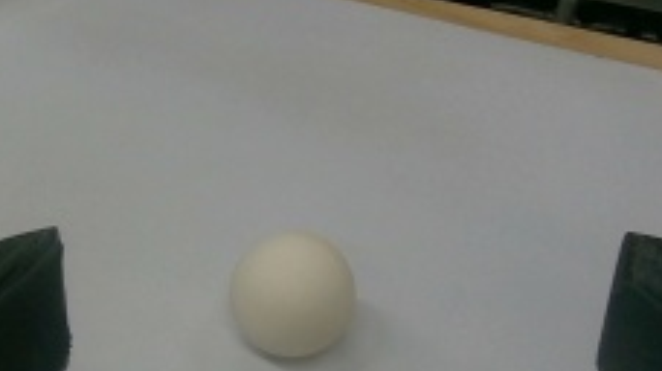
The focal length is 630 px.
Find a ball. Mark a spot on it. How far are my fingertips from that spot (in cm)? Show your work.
Where the fingertips would meet: at (318, 265), depth ≈ 11.2 cm
Ball: at (294, 297), depth ≈ 18.3 cm
Forward = object depth − fingertip depth = 18.3 − 11.2 = 7.1 cm
Right of the fingertips ≈ -0.1 cm
Down from the fingertips ≈ 1.3 cm
Total distance = √(forward² + right² + down²) = √(7.1² + (-0.1)² + 1.3²) = 7.2 cm
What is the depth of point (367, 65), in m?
0.378
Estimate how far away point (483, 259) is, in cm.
24.3
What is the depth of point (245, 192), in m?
0.278
